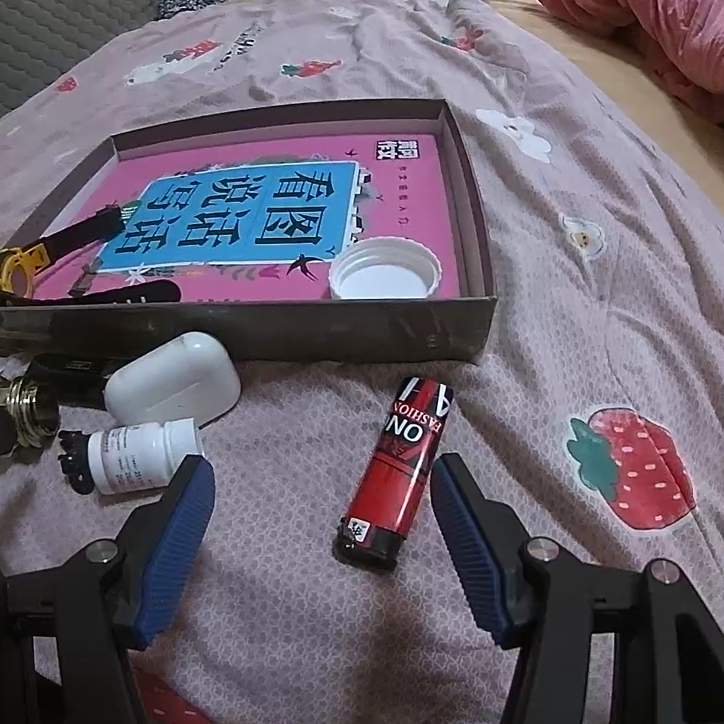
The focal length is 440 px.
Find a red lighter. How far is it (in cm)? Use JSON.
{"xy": [403, 465], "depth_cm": 15.9}
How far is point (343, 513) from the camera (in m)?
0.160
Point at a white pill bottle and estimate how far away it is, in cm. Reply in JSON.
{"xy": [143, 454], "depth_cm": 15.9}
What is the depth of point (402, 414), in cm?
17.4
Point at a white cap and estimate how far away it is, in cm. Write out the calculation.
Location: (385, 277)
Edges: (330, 267), (441, 267)
Size in pixels = 441 - 330 = 111 px
Physical size ≈ 5.0 cm
Depth = focal length * physical size / size in pixels = 440 * 5.0 / 111 = 19.8 cm
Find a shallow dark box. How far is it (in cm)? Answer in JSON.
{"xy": [258, 328], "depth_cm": 18.3}
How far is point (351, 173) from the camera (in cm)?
28.6
